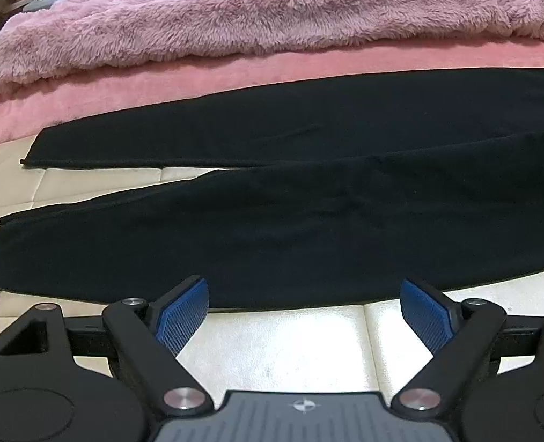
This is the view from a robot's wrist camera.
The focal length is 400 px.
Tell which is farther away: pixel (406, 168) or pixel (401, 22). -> pixel (401, 22)
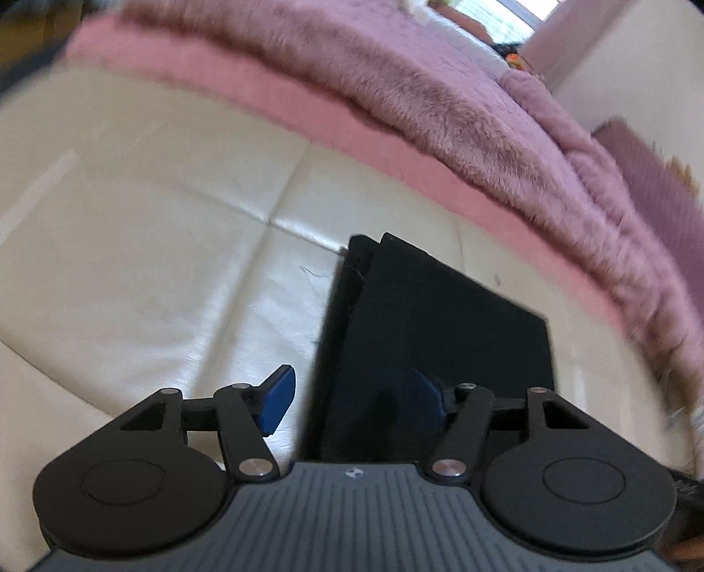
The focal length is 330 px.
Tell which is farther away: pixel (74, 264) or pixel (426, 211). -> pixel (426, 211)
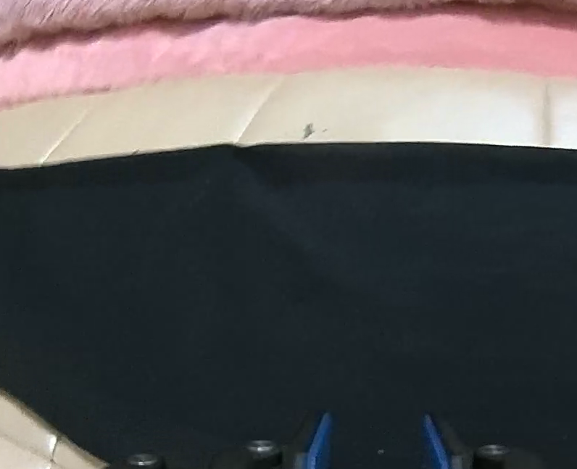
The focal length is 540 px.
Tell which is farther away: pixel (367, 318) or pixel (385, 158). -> pixel (385, 158)
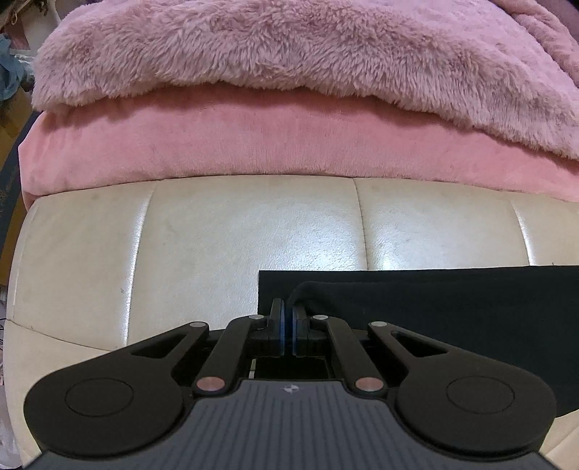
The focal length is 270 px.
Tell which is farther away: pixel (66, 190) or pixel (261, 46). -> pixel (66, 190)
